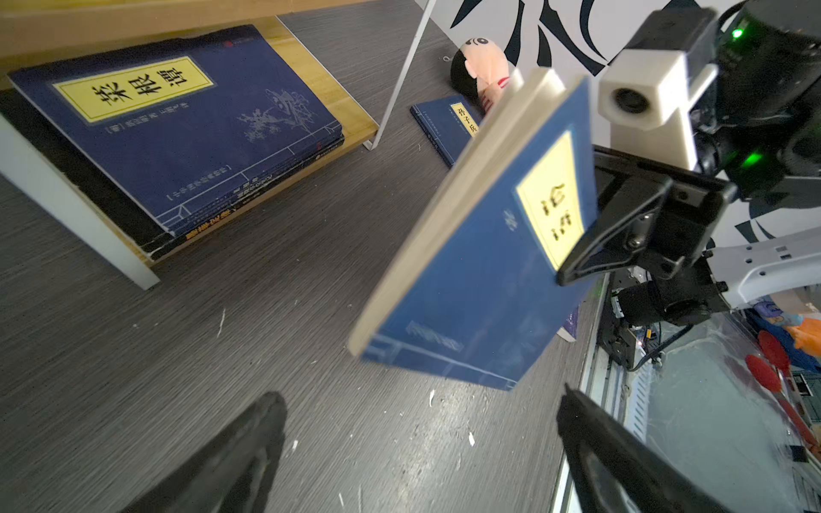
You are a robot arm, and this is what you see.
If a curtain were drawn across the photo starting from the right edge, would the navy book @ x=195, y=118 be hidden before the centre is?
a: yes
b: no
b
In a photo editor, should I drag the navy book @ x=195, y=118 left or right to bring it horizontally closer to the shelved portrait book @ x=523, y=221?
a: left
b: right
b
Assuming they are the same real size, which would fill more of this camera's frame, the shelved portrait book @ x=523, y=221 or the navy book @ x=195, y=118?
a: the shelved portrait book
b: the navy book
a
